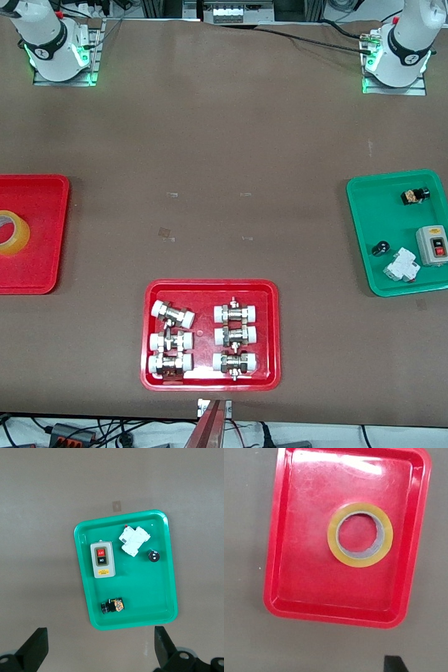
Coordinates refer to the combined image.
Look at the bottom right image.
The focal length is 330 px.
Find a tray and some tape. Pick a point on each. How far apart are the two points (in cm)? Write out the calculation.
Tray: pixel (310, 508), depth ≈ 60.2 cm
Tape: pixel (333, 536), depth ≈ 56.5 cm
Difference across the image ≈ 6.5 cm
Depth difference = 60.2 − 56.5 = 3.7 cm
Total distance = √(difference across the image² + depth difference²) = √(6.5² + 3.7²) = 7.5 cm
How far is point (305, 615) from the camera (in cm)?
60.5
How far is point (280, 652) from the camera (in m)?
0.65
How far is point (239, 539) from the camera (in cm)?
61.2
